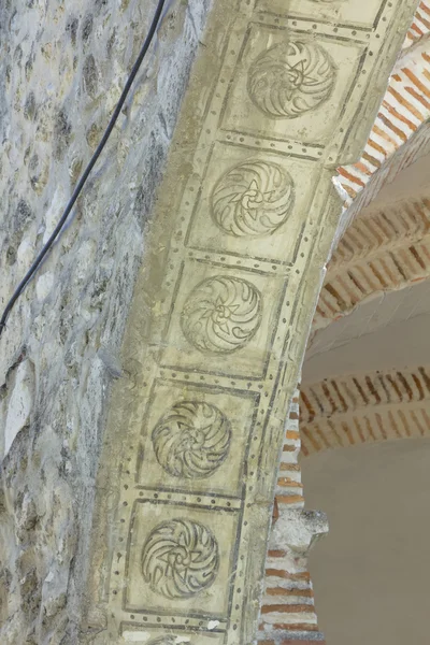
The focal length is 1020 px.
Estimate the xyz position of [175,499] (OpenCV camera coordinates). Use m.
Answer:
(-0.10, 0.46, 2.63)

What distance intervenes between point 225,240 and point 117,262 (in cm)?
30

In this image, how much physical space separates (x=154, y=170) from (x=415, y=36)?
1.34 m

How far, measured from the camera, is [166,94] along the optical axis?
2.64 m

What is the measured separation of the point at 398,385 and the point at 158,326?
385cm

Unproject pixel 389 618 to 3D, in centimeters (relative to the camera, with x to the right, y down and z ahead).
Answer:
(109, 186, 636)

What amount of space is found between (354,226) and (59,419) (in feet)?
9.38

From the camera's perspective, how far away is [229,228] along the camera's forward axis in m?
2.64

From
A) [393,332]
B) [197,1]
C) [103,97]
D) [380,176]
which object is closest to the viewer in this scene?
[197,1]

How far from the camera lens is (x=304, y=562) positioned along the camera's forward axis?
2.96 meters

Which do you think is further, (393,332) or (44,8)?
(393,332)

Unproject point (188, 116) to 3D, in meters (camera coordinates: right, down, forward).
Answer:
(-0.07, -0.52, 2.55)

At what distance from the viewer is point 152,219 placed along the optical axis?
8.47 ft

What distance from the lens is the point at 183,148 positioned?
2.56 metres

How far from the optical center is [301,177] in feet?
8.69

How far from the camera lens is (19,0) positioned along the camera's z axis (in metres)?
3.90

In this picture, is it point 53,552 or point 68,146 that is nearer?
point 53,552

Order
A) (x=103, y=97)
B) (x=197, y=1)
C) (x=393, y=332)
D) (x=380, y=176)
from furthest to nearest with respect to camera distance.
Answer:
(x=393, y=332) > (x=380, y=176) > (x=103, y=97) > (x=197, y=1)

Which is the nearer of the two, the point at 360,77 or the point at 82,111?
the point at 360,77

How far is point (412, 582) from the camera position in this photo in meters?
6.41

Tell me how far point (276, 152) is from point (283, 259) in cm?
28

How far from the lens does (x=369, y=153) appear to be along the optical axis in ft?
11.0

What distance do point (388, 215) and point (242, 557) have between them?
310cm
